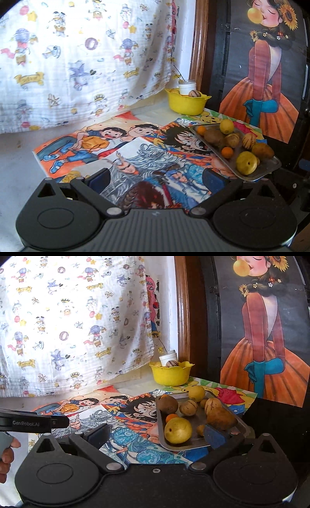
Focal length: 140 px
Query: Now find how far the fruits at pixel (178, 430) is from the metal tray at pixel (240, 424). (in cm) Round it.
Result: Close to 16 centimetres.
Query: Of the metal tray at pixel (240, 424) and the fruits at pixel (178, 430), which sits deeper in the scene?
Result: The metal tray lies farther out.
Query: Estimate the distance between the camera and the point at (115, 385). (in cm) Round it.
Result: Maybe 65 centimetres.
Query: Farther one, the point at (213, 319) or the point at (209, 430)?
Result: Probably the point at (213, 319).
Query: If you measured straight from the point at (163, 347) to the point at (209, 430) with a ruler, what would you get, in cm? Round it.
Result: About 66 centimetres apart.
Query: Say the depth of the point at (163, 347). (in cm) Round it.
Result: I'd say 73 centimetres.
